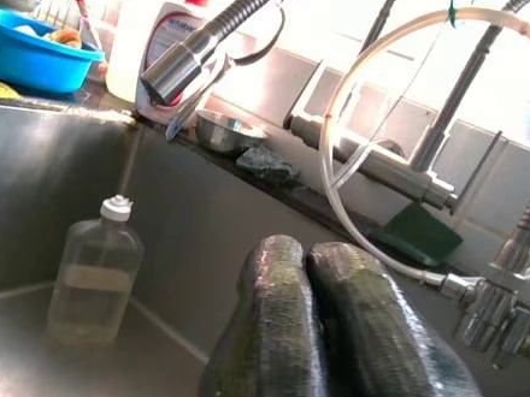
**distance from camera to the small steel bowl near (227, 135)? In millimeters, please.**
527 millimeters

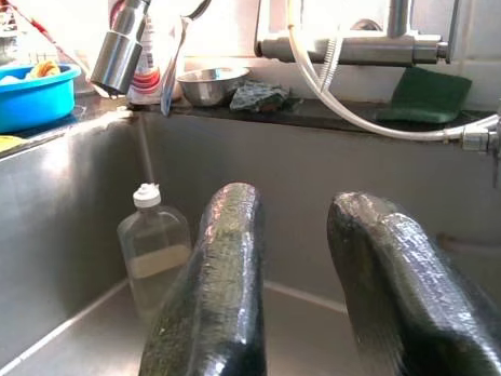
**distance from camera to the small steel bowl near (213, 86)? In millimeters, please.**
486 millimeters

